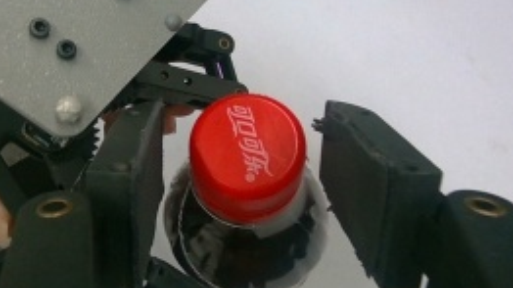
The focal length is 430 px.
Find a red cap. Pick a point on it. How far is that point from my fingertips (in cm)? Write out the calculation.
Where the fingertips would meet: pixel (238, 134), depth ≈ 11.2 cm
Red cap: pixel (247, 134), depth ≈ 11.2 cm
Forward = object depth - fingertip depth = 11.2 - 11.2 = 0.0 cm
Right of the fingertips ≈ 0.2 cm
Down from the fingertips ≈ 0.0 cm
Distance = √(forward² + right² + down²) = √(0.0² + 0.2² + 0.0²) = 0.2 cm
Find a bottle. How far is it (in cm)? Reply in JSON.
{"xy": [247, 202], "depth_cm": 11.1}
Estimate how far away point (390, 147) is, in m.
0.080
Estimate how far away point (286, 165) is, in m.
0.109
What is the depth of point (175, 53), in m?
0.178
